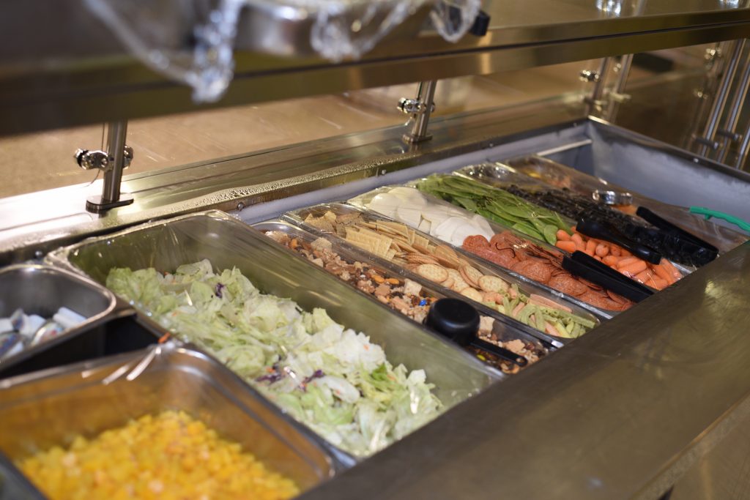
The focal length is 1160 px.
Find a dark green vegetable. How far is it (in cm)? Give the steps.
Pixel: (497, 206)
Opposite edges: (422, 180), (569, 232)
Size in pixels = √((569 − 422)² + (232 − 180)²) = 156 px
True size ≈ 25.6 cm
Distance = focal length × true size / size in pixels = 1160 × 25.6 / 156 = 190.4 cm
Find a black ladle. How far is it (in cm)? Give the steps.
Pixel: (465, 327)
Opposite edges: (431, 307), (524, 366)
Size in pixels = √((524 − 431)² + (366 − 307)²) = 110 px
True size ≈ 13.9 cm
Distance = focal length × true size / size in pixels = 1160 × 13.9 / 110 = 146.6 cm
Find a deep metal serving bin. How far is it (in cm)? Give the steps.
Pixel: (281, 282)
Opposite edges: (64, 248), (502, 375)
Size in pixels = √((502 − 64)² + (375 − 248)²) = 456 px
True size ≈ 59.3 cm
Distance = focal length × true size / size in pixels = 1160 × 59.3 / 456 = 150.9 cm
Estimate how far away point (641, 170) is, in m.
2.228
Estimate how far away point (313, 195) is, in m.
1.752
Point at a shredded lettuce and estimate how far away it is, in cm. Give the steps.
Pixel: (286, 354)
Opposite edges: (113, 269), (422, 424)
Size in pixels = √((422 − 113)² + (424 − 269)²) = 346 px
True size ≈ 42.7 cm
Distance = focal length × true size / size in pixels = 1160 × 42.7 / 346 = 143.2 cm
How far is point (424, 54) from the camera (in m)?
1.291
